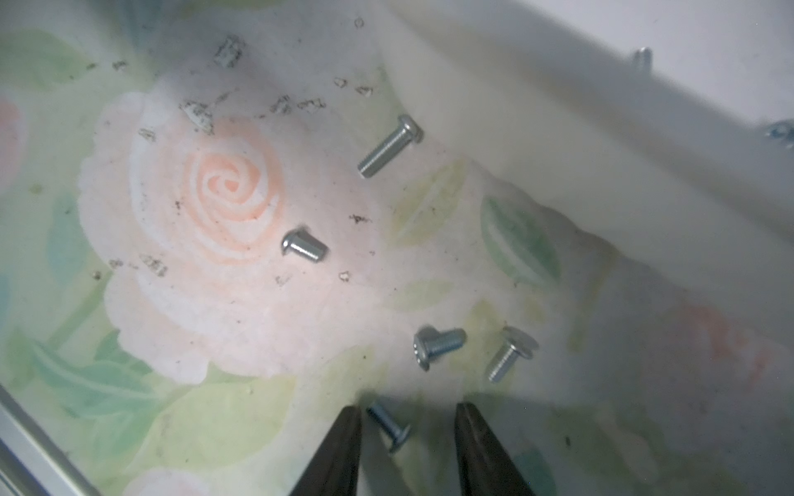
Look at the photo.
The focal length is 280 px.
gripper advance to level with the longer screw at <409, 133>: 4.5 cm.
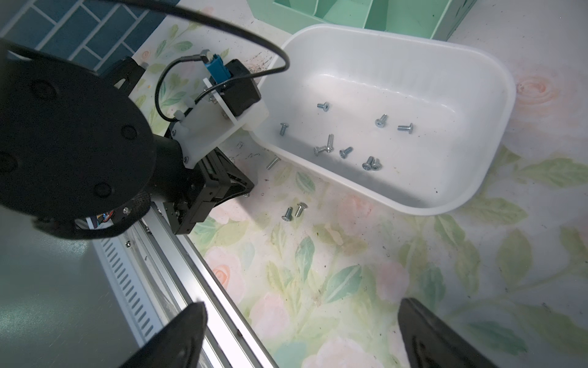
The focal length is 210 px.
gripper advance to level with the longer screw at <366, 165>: 17.6 cm.
